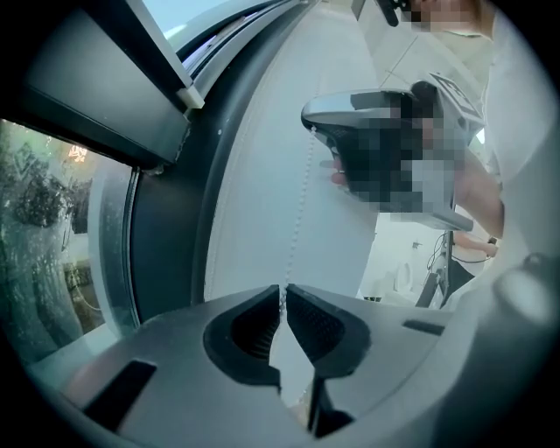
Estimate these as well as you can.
In terms of depth, which comes first from the camera: pixel (326, 108) or pixel (173, 162)? Reply in plain English. Pixel (326, 108) is nearer.
Can you tell how far pixel (399, 226) is from the camera? Reply in plain English. The depth is 162 cm.
Range to pixel (187, 271)? Reply in plain English. 14 cm.
